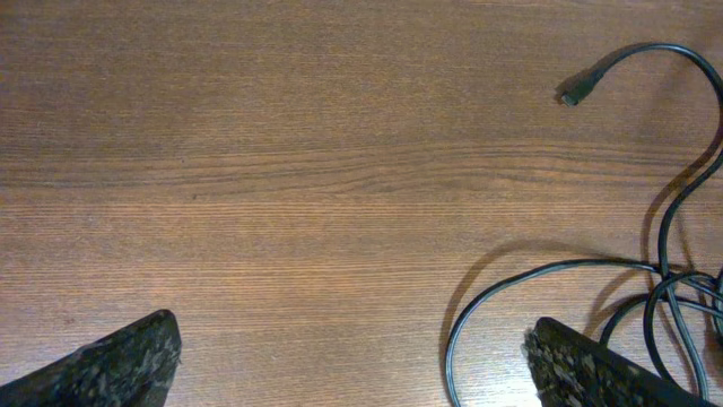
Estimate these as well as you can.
The depth of the spot at 371,252 is 29cm.
The depth of the spot at 551,209 is 31cm.
The depth of the spot at 273,163 is 29cm.
The depth of the spot at 316,358 is 27cm.
The depth of the spot at 447,70 is 32cm.
